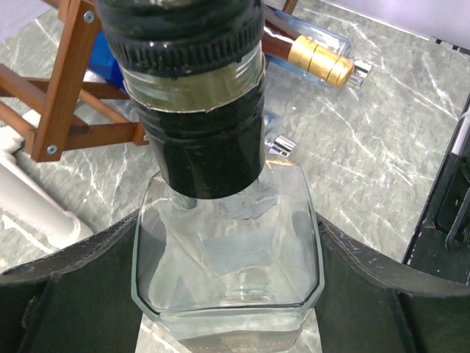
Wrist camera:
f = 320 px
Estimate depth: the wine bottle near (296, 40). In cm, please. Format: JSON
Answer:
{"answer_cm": 31.7}
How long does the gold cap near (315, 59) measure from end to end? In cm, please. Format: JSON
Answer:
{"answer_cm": 6.4}
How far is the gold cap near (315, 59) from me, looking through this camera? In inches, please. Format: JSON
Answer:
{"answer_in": 12.3}
